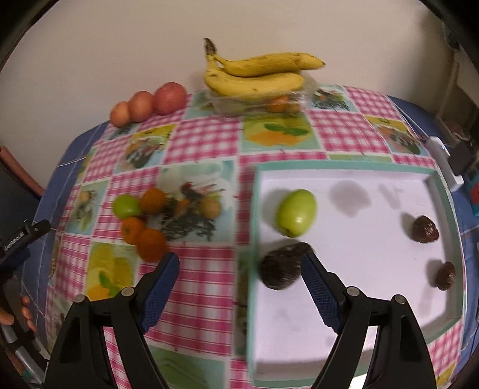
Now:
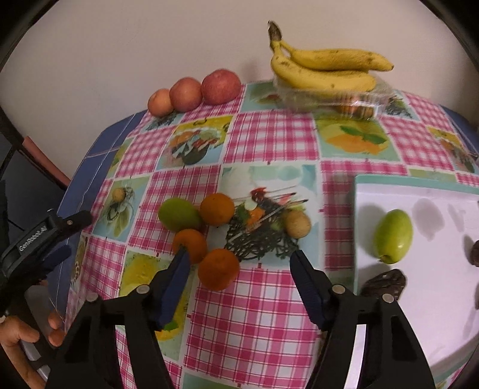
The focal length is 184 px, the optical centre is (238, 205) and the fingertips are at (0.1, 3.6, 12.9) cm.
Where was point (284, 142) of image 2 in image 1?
[211, 143]
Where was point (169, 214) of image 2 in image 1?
[119, 207]
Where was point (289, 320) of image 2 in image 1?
[206, 287]
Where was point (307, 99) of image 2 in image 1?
[236, 104]
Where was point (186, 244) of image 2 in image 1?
[128, 229]
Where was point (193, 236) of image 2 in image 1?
[133, 223]
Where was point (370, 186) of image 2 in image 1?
[277, 172]
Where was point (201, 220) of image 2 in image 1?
[142, 210]
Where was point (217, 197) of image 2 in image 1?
[152, 191]
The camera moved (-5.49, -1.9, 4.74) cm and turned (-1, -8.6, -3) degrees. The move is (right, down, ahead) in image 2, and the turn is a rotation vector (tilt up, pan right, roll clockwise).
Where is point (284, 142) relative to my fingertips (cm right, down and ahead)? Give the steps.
Match in image 1: (211, 143)
Lens distortion: too large to triangulate
Depth by eye ≈ 22.3 cm
Right of the camera ≈ 5.9 cm
Down from the camera ≈ -8.2 cm
Offset = (right, down, depth) - fingertips = (5.9, -8.2, 22.3) - (0.1, 3.6, 12.9) = (5.8, -11.8, 9.4) cm
Between the fingers? no
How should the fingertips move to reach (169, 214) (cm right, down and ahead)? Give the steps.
Match in image 1: (119, 207)
Lens distortion: too large to triangulate
Depth by eye ≈ 18.5 cm
Right of the camera ≈ -7.3 cm
Down from the camera ≈ 1.0 cm
Offset = (right, down, depth) - fingertips = (-7.3, 1.0, 18.5) - (0.1, 3.6, 12.9) = (-7.4, -2.6, 5.6) cm
Between the fingers? no
